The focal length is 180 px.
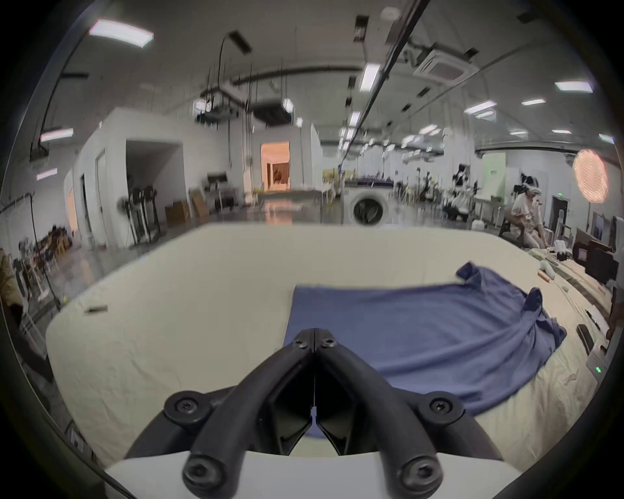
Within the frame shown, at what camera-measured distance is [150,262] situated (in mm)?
538

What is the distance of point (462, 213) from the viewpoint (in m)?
3.69

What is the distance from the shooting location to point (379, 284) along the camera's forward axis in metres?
0.42

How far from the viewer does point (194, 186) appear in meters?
4.58

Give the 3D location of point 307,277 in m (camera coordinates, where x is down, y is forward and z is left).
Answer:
(0.071, 0.468, 0.012)

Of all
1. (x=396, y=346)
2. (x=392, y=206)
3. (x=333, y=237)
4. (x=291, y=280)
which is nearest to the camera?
(x=396, y=346)

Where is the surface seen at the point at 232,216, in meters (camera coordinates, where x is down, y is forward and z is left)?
(-0.934, 4.739, 2.199)

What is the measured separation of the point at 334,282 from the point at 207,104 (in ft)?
21.98

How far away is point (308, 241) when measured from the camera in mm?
736

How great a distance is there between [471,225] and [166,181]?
8.51 m

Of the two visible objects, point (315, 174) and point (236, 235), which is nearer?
point (236, 235)

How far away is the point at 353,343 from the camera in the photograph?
0.27m

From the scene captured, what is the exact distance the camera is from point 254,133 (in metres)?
5.93

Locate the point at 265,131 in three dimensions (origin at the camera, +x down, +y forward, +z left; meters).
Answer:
(-4.490, 5.923, 1.786)

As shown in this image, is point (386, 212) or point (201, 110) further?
point (201, 110)

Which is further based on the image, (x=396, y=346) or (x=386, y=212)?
(x=386, y=212)

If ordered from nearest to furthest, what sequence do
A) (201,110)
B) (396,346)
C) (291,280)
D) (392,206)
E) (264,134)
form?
(396,346), (291,280), (392,206), (201,110), (264,134)

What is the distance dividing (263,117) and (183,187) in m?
3.37

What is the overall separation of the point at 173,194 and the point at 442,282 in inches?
241.80

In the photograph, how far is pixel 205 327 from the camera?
289mm

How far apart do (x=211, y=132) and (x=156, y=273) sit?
6.67 m

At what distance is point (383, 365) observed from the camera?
0.730ft

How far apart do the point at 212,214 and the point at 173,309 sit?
5.69 m
